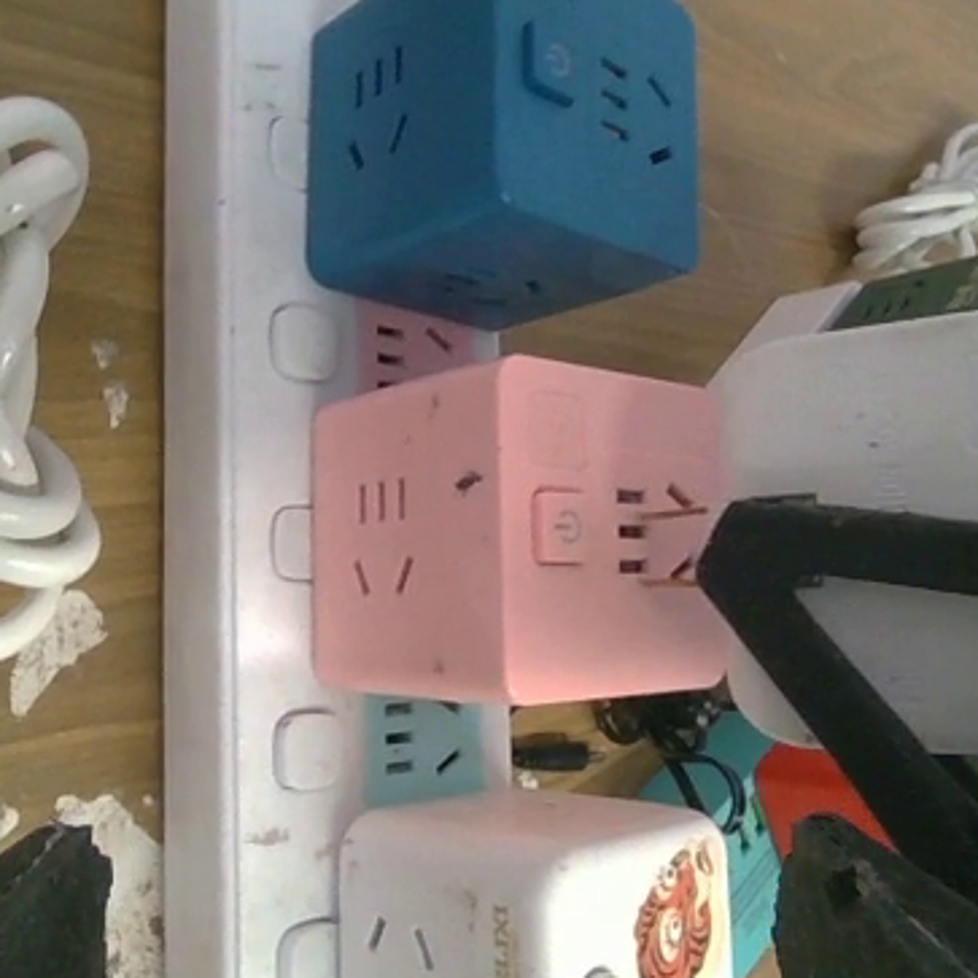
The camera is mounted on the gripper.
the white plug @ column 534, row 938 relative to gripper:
right: 0.016 m, down: 0.066 m, forward: 0.054 m
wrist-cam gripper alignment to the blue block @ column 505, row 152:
right: 0.012 m, up: 0.049 m
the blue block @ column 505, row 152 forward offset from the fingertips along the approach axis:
0.119 m
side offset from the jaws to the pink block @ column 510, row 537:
right: 0.012 m
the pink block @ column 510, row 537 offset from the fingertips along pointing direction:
0.085 m
